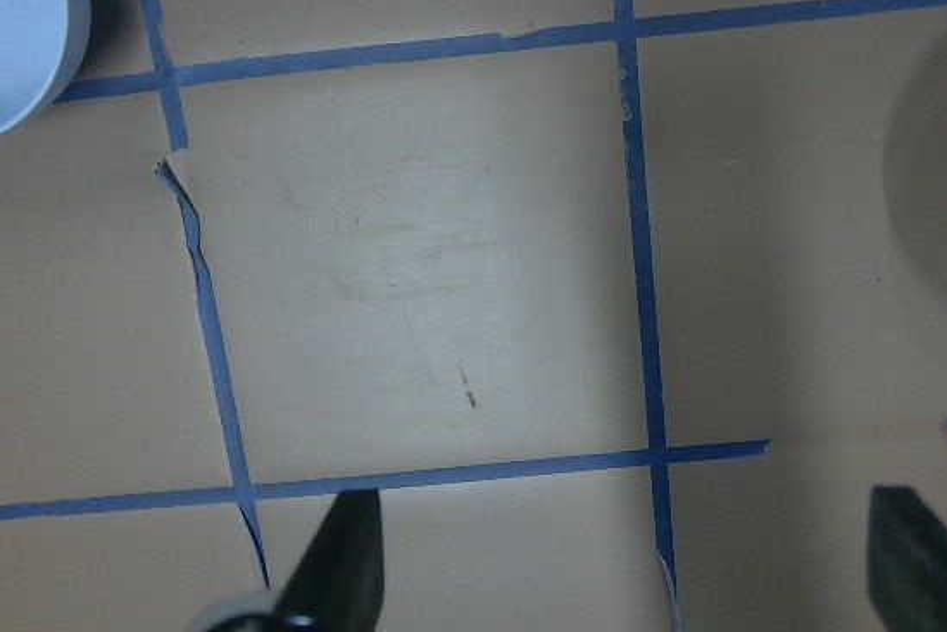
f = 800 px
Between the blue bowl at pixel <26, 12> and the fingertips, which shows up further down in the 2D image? The fingertips are further down in the 2D image.
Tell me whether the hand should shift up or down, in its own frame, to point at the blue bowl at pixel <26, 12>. To aim directly at the blue bowl at pixel <26, 12>, the end effector must shift, in its own frame, up.
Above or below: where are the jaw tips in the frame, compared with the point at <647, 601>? The jaw tips appear above the point at <647, 601> in the frame.
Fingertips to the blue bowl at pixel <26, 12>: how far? From the fingertips, the distance to the blue bowl at pixel <26, 12> comes to 41.4 cm.
